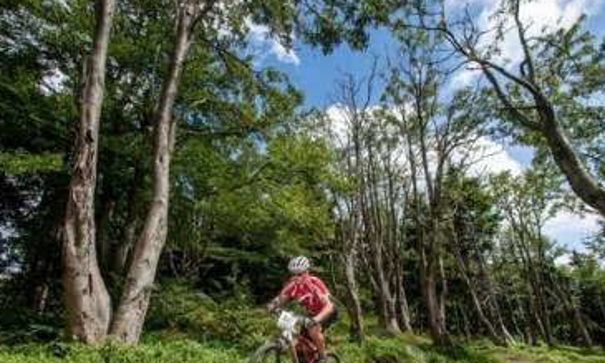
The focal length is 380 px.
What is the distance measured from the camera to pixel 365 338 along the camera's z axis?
445 inches

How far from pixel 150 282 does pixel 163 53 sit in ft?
25.7

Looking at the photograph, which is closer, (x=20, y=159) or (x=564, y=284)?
(x=20, y=159)

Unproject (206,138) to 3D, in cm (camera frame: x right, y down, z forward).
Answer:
(-309, -135, 1251)

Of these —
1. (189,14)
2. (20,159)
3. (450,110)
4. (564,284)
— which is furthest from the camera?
(564,284)

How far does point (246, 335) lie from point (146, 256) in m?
4.74

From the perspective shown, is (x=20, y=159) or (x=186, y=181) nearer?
(x=20, y=159)

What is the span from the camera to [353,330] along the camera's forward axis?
12.0 m

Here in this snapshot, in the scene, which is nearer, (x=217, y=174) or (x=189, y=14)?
(x=189, y=14)

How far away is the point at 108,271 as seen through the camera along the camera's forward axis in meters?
12.1

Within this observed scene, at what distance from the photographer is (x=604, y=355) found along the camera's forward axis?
759 inches

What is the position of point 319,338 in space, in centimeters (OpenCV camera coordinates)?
(28, 264, 615)

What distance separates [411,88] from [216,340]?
1148 centimetres

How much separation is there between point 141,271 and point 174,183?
232 inches

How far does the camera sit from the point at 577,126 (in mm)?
13599

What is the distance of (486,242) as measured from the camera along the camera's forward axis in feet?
108

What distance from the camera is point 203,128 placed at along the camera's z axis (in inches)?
523

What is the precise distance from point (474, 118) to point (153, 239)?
12.5 m

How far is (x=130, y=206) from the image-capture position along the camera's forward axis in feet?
40.2

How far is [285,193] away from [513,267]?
33780mm

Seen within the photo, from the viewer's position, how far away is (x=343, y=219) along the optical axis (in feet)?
52.4

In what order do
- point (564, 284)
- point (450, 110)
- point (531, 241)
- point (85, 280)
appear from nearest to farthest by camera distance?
point (85, 280) < point (450, 110) < point (531, 241) < point (564, 284)

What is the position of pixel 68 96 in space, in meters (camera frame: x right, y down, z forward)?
(-6.16, -2.19, 10.43)
